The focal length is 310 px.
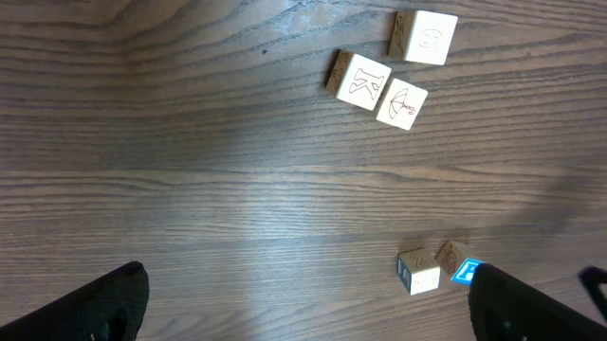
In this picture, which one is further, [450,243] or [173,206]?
[450,243]

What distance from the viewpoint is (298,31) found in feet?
0.68

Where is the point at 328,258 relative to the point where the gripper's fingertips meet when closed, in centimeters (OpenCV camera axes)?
(2.4, 5.2, 20.9)

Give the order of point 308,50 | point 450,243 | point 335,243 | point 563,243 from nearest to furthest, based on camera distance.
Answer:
1. point 308,50
2. point 335,243
3. point 450,243
4. point 563,243

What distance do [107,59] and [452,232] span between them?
337mm

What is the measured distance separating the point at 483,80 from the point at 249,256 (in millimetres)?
252

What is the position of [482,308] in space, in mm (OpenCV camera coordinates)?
(50, 39, 86)

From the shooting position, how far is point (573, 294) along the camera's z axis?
422 mm

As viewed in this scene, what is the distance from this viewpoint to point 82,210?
0.764 ft

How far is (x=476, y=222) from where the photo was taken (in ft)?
1.06

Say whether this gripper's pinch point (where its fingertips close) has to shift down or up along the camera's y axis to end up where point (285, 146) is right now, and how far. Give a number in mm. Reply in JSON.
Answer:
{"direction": "up", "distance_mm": 53}

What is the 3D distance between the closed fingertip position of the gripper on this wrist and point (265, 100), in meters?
0.16

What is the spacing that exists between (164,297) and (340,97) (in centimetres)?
24.2

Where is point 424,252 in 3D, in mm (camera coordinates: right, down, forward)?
(123, 84, 318)

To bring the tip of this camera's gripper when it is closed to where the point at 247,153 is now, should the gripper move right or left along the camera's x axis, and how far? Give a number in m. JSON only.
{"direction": "left", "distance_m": 0.044}

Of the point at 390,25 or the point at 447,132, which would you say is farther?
the point at 447,132

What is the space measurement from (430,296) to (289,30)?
0.33 m

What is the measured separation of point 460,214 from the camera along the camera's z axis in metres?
0.31

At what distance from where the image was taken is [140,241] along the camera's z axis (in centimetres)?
25.4

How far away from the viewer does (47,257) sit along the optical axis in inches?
9.62

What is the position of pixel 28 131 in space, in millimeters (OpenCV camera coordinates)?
(-183, -27, 202)

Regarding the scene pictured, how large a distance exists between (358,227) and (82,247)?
9.24 inches

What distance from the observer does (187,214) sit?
252 millimetres

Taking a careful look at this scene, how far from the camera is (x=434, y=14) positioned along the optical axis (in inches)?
7.53

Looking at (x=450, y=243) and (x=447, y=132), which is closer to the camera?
(x=447, y=132)

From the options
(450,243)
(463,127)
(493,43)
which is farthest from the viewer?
(450,243)

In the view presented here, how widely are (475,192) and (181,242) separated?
28.0cm
